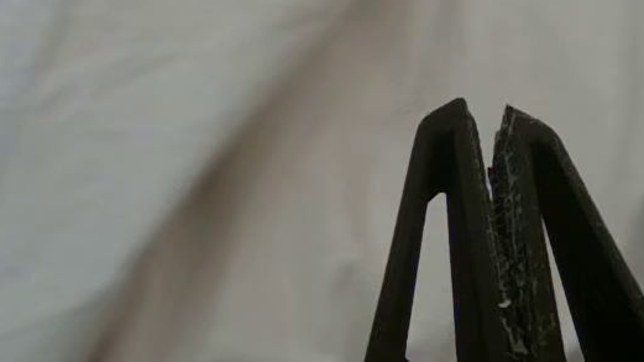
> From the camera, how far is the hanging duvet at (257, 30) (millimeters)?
224 millimeters
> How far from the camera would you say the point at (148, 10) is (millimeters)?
217 millimeters
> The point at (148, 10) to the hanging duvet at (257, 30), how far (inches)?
1.1 inches
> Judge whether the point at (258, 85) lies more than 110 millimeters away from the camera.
yes
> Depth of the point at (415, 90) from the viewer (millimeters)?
307 millimeters
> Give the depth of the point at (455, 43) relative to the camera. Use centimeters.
30.8 centimeters
